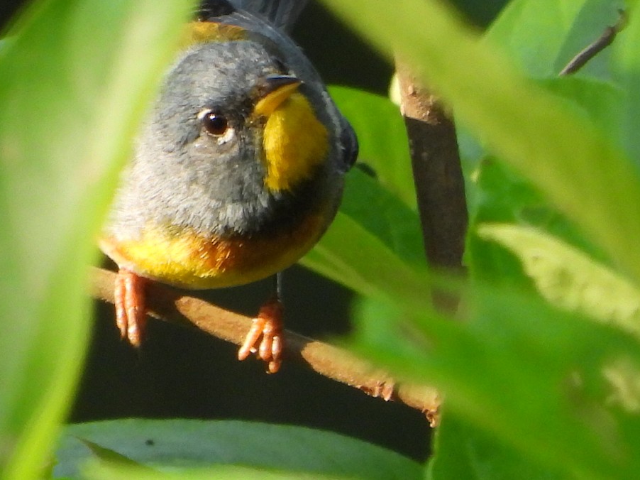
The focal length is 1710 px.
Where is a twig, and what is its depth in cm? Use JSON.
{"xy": [293, 341], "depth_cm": 27.4}
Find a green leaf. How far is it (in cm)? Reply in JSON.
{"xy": [561, 11], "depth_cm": 28.3}
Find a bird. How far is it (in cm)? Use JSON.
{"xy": [230, 160], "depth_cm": 36.5}
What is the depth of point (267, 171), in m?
0.362
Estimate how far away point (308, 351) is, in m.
0.269
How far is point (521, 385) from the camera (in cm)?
16.8
